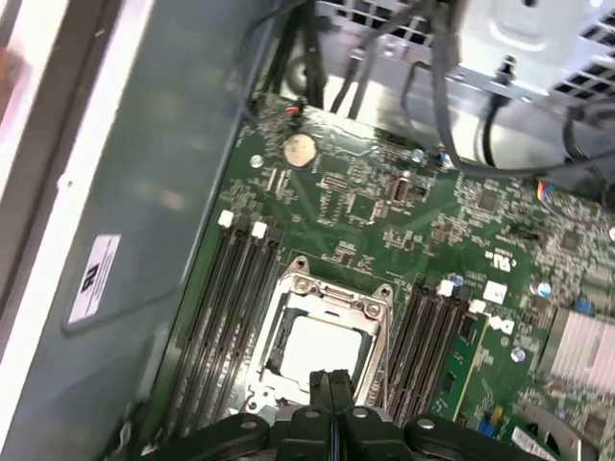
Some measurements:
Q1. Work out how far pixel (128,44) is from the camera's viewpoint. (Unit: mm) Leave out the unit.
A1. 89

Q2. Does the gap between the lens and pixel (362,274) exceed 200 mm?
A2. yes

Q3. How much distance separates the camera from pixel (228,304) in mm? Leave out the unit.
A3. 237

